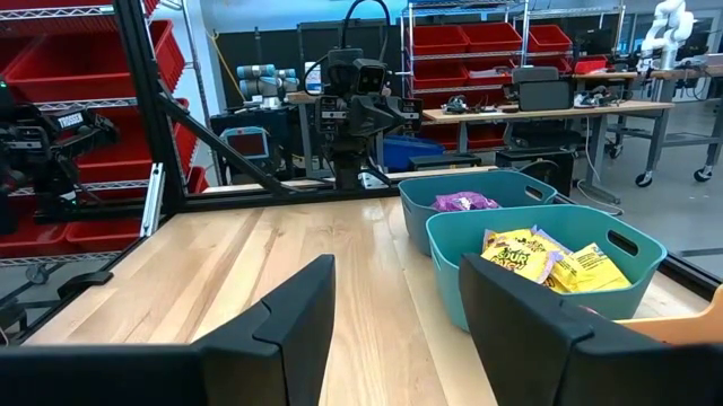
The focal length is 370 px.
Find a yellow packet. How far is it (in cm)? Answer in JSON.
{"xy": [508, 253], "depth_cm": 39.2}
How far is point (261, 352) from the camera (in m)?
0.053
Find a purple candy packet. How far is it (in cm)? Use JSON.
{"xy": [465, 201], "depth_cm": 52.4}
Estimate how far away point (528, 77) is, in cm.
305.1
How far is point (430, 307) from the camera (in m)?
0.399
